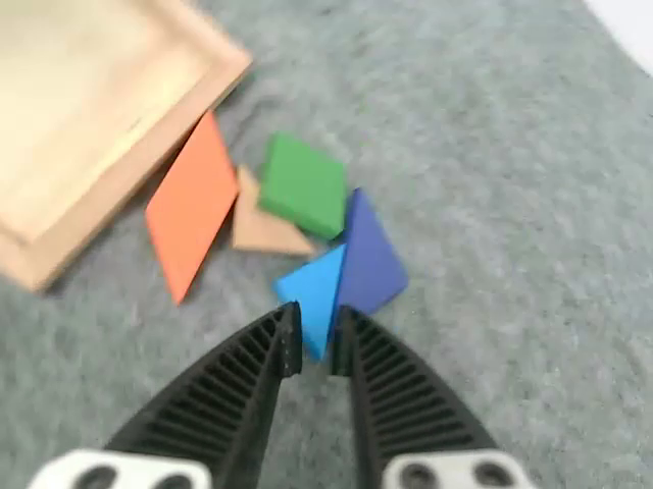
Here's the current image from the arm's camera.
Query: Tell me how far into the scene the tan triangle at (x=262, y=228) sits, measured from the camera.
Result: 17.7cm.
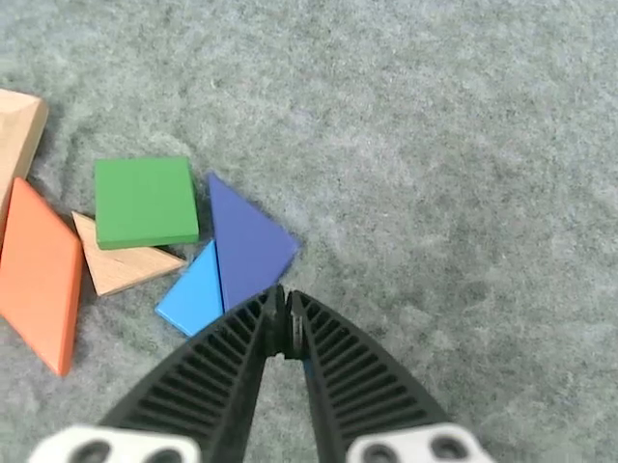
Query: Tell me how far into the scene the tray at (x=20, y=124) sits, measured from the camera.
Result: 16.6cm.
